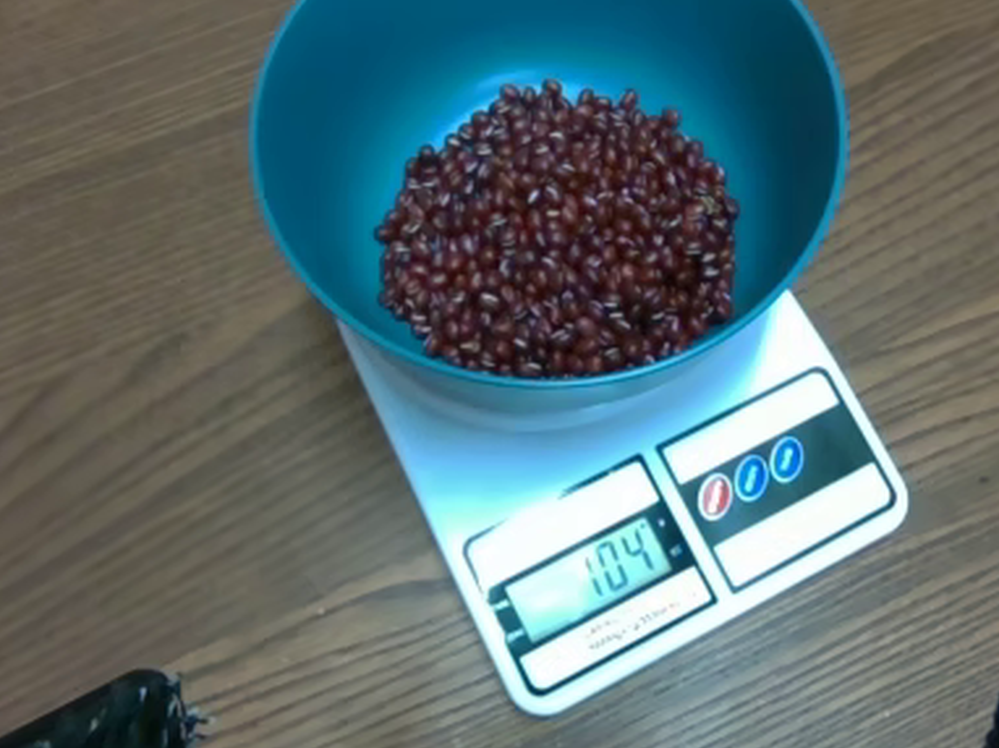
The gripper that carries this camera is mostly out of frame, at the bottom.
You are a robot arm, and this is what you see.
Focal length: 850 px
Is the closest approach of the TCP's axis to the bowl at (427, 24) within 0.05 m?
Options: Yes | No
No
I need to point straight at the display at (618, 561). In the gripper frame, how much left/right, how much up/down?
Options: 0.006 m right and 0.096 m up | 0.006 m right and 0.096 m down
0.006 m right and 0.096 m down
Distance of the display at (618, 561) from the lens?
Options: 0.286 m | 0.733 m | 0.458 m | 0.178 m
0.286 m
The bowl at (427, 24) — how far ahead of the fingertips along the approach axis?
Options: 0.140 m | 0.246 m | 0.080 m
0.246 m
